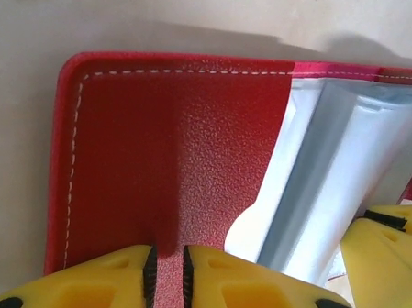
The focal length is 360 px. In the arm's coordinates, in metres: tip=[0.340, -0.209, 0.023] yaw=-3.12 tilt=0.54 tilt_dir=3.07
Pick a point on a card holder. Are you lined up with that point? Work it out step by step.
Card holder: pixel (163, 155)
Going straight down, the gripper lands at: (163, 253)
Error right in the picture ~ 0.001 m
Error up in the picture ~ 0.031 m
Picture right, in the arm's axes = (cos(yaw), sin(yaw)) = (cos(-3.12), sin(-3.12)) = (-1.000, -0.022)
Picture up, in the arm's axes = (-sin(yaw), cos(yaw)) = (0.022, -1.000)
Move = error right * picture right + error up * picture up = 0.001 * (-1.000, -0.022) + 0.031 * (0.022, -1.000) = (0.000, -0.031) m
Goal = tip + move = (0.340, -0.209) + (0.000, -0.031) = (0.340, -0.240) m
Length of the move = sqrt(0.000**2 + (-0.031)**2) = 0.031 m
Lined up (within 0.02 m)? 0.031 >= 0.02, so no
